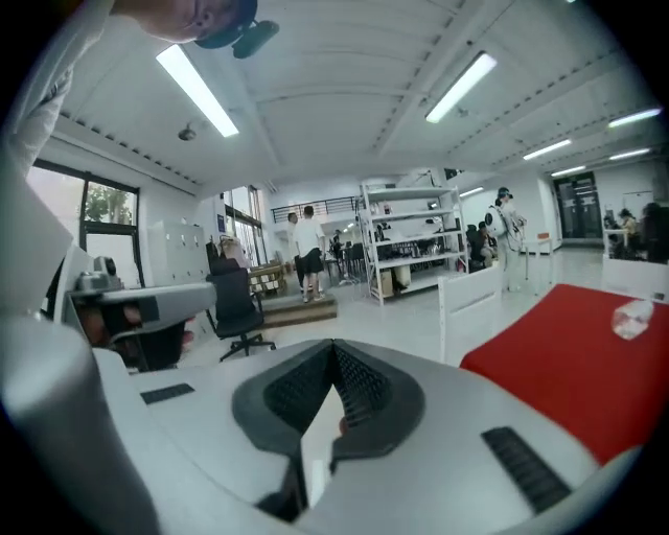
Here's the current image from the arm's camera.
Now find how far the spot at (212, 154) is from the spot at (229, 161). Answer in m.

I'd say 0.357m.

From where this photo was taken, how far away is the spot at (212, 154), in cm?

Looks like 180.1cm.

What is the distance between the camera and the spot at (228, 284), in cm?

That's 166.2cm.

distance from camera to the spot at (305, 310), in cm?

I'd say 249.7cm.

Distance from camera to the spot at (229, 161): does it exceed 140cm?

Yep.

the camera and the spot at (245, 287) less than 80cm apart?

Nope.

